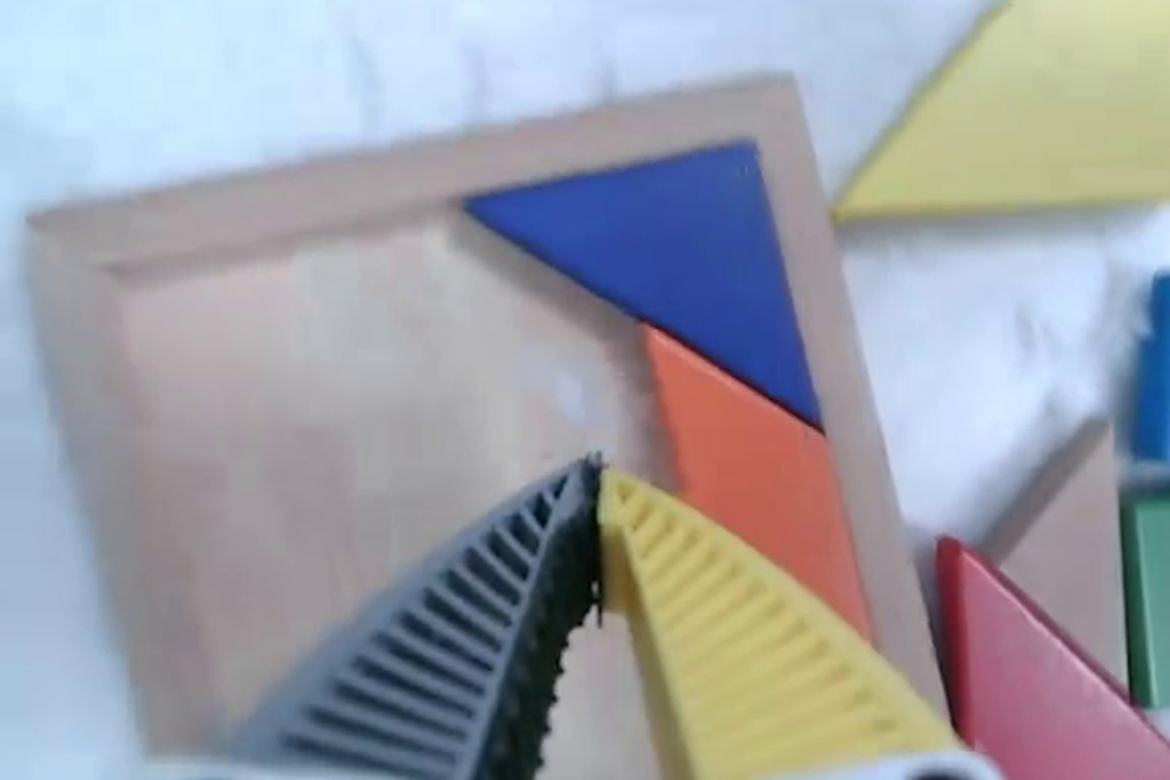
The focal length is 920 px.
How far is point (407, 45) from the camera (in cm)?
13.9
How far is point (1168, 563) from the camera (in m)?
0.151
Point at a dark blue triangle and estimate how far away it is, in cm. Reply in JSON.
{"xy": [651, 250], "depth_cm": 13.5}
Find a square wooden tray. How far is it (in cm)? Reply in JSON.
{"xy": [409, 177], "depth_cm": 13.3}
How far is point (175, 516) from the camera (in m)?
0.134
